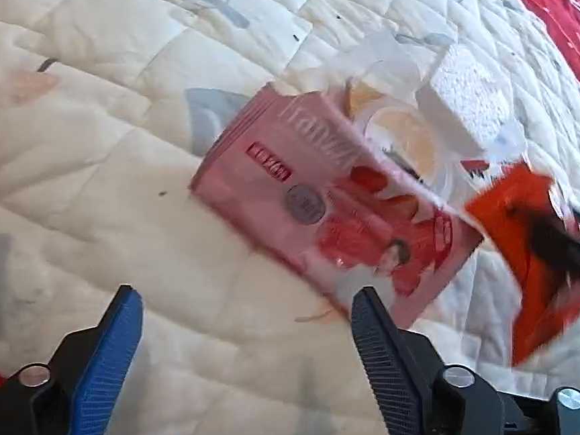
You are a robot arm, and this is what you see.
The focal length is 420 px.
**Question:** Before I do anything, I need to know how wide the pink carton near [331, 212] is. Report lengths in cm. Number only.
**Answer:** 6.6

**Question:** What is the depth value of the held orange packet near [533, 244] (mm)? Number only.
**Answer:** 162

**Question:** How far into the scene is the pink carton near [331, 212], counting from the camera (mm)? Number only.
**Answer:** 180

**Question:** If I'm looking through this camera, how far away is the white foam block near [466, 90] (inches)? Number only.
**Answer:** 8.7

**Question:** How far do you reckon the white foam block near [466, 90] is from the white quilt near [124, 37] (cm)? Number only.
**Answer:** 20.1

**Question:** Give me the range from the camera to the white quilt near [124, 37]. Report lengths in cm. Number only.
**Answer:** 21.0

